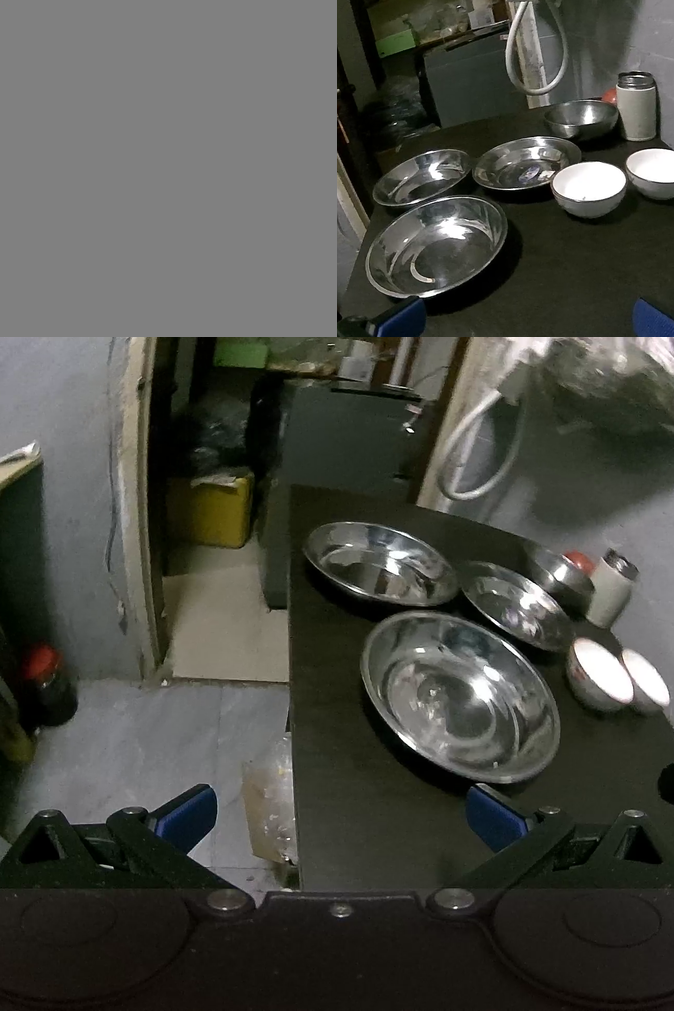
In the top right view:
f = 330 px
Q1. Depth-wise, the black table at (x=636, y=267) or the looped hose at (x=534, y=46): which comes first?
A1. black table

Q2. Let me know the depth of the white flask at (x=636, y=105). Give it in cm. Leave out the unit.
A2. 49.1

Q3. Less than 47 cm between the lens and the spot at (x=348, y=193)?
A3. no

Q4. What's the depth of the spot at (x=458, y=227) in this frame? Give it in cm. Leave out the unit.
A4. 39.0

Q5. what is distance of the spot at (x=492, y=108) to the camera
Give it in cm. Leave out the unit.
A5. 138.3

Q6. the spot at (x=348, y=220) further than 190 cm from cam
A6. no

